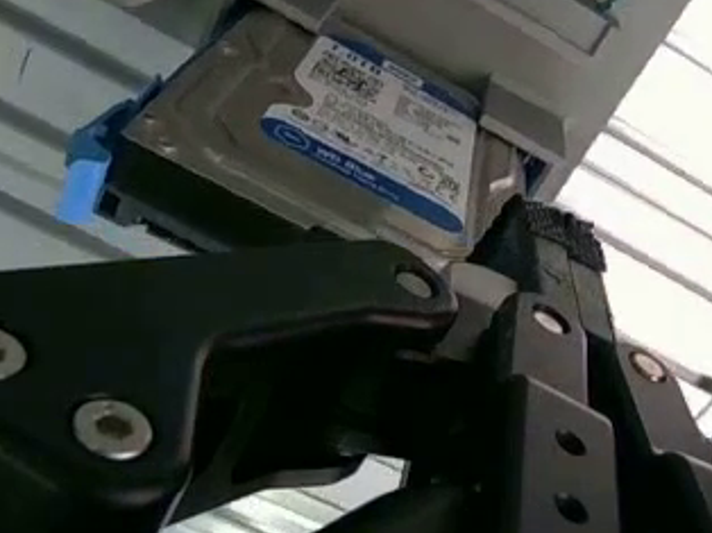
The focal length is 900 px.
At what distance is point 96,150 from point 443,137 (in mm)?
119

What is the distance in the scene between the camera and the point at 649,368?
0.402 feet

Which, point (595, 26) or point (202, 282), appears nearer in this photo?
point (202, 282)

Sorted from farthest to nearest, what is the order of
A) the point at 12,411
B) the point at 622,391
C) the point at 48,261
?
the point at 48,261, the point at 622,391, the point at 12,411

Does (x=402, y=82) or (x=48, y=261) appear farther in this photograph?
(x=48, y=261)

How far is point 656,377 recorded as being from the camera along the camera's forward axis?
0.399 feet

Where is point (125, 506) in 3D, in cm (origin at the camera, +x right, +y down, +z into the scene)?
(-1.7, 1.8, 7.1)

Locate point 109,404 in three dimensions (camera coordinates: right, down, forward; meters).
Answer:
(-0.020, 0.012, 0.077)

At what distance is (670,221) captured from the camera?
1.174ft

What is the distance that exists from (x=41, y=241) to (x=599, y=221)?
24.0 centimetres

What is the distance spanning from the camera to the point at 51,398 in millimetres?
76

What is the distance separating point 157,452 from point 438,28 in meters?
0.275

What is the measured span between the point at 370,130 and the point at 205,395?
180mm

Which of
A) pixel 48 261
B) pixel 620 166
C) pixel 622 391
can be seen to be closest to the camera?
pixel 622 391

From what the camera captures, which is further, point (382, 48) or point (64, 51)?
point (64, 51)

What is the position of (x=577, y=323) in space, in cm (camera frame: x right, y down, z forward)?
(3.1, 0.8, 12.3)

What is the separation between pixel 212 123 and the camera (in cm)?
22.2

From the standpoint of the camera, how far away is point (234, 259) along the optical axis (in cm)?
10.3

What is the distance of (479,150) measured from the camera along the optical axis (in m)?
0.292

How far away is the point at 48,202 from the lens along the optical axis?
15.80 inches

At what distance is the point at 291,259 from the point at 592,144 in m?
0.263

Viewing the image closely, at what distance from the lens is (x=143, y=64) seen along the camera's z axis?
0.362 m
